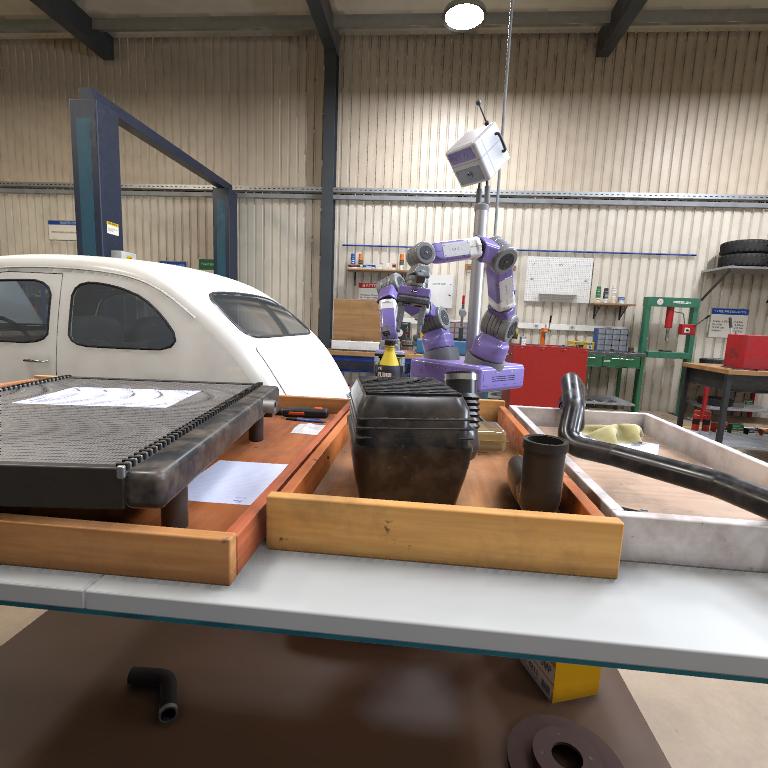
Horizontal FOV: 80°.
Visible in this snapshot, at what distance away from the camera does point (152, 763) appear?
0.888 metres

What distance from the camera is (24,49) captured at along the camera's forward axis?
21.917ft

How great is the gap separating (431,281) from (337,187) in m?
1.886

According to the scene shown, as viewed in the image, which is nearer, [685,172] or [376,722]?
[376,722]

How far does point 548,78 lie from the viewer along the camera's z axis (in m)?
6.090

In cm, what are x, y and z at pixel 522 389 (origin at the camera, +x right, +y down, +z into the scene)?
(131.9, 5.2, 432.3)

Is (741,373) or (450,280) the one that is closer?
(741,373)

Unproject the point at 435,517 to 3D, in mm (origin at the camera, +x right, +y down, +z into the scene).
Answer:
(67, 174, 592)

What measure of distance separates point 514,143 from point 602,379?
3535 millimetres

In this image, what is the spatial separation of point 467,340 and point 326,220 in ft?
16.820

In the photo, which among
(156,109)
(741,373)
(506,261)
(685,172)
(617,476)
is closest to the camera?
(617,476)

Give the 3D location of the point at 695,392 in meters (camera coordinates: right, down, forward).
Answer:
(4.447, 0.121, 6.478)

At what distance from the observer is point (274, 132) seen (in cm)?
650.8

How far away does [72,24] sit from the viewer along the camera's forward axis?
5791 millimetres

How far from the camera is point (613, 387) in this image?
6572mm

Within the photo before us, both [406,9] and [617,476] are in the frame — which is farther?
[406,9]

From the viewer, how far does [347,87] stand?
6335 millimetres

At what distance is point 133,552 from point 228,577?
4.65 inches

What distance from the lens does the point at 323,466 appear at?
876 millimetres

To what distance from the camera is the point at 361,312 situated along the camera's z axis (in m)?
4.171

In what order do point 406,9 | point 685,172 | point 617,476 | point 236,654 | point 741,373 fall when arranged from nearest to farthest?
point 617,476 → point 236,654 → point 741,373 → point 406,9 → point 685,172

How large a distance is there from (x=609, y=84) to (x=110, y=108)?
19.627 ft

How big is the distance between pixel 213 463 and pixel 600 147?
7.023 metres
